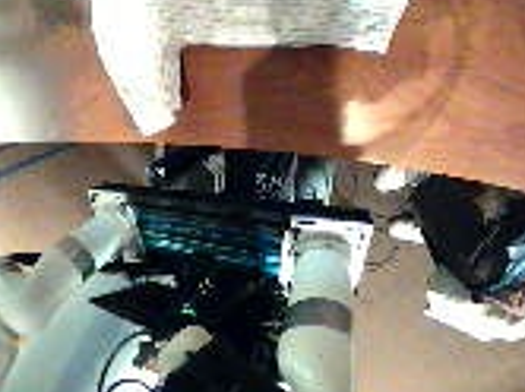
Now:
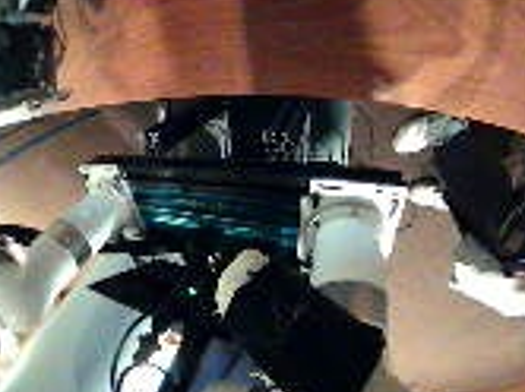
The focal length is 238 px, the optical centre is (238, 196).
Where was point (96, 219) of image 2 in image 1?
[101, 240]
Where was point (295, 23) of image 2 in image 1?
[284, 97]
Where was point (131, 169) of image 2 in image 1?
[135, 197]
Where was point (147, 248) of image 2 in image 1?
[143, 269]
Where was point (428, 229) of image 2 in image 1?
[406, 259]
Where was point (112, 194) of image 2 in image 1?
[117, 218]
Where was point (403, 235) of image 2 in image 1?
[383, 264]
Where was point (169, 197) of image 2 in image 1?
[168, 224]
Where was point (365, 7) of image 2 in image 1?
[338, 87]
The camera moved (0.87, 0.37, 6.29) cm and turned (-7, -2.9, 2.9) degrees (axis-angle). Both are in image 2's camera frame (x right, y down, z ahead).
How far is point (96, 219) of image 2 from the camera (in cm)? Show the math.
In image 1: (101, 240)
Lens distortion: too large to triangulate
Depth by eye: about 40.1 cm
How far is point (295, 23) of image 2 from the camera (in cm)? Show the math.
In image 1: (284, 97)
Lens distortion: too large to triangulate
Depth by eye: about 17.2 cm
